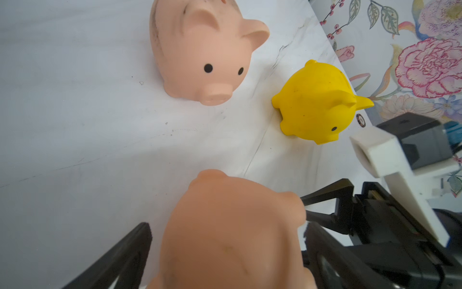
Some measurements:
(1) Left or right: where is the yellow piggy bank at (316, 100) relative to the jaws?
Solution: Right
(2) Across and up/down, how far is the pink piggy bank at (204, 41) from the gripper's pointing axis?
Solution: Left 2.0 cm, then up 9.6 cm
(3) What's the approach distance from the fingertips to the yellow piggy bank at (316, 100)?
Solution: 15.7 cm
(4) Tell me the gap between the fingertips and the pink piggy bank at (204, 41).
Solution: 13.1 cm
